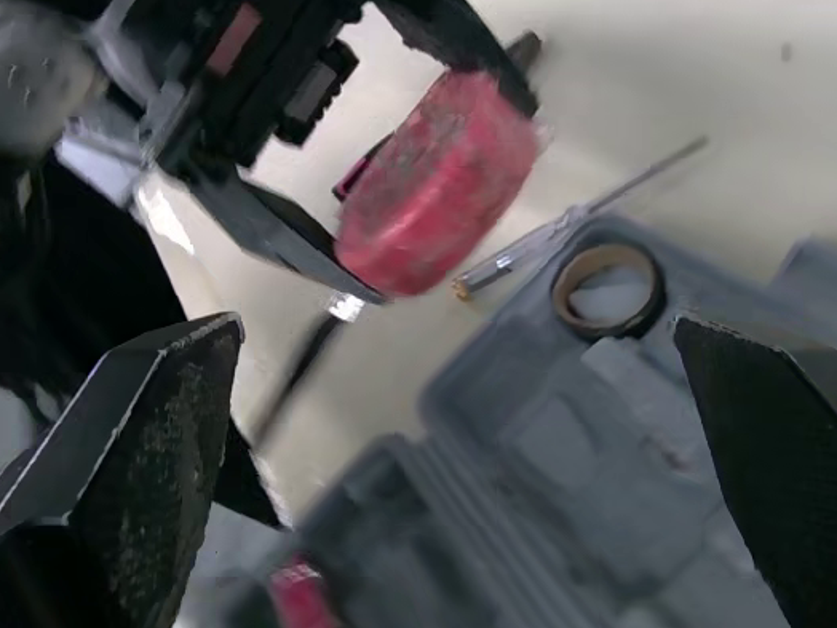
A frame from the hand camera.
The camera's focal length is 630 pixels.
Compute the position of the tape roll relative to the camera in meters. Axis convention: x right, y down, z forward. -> [0.083, -0.015, 0.254]
